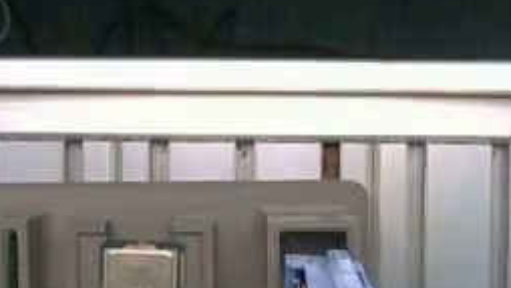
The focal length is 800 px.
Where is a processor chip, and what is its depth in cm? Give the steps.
Pixel: (137, 270)
Opposite edges: (103, 283), (182, 283)
Size in pixels = 182 - 103 = 79 px
Real size: about 3.5 cm
Depth = focal length * real size / size in pixels = 800 * 3.5 / 79 = 35.4 cm
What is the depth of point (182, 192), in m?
0.36
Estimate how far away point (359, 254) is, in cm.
35.3
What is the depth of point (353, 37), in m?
1.17
